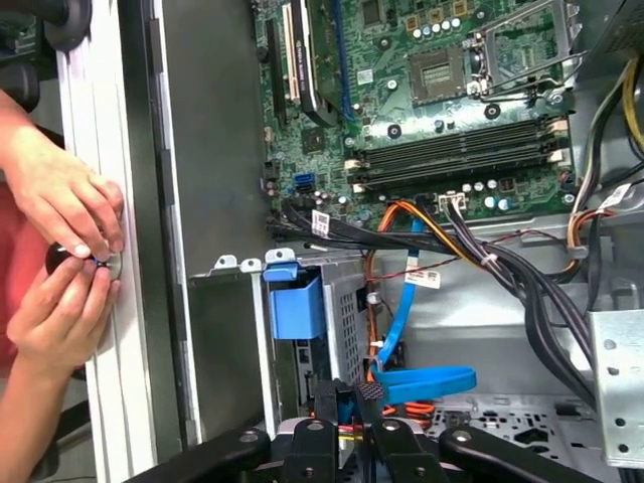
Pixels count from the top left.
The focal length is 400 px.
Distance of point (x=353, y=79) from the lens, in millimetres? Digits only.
342
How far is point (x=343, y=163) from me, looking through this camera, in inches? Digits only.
13.6
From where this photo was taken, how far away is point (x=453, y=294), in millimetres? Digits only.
330
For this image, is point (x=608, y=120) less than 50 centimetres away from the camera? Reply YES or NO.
YES
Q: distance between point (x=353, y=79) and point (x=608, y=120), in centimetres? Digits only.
19.3
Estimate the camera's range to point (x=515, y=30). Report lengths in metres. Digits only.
0.295
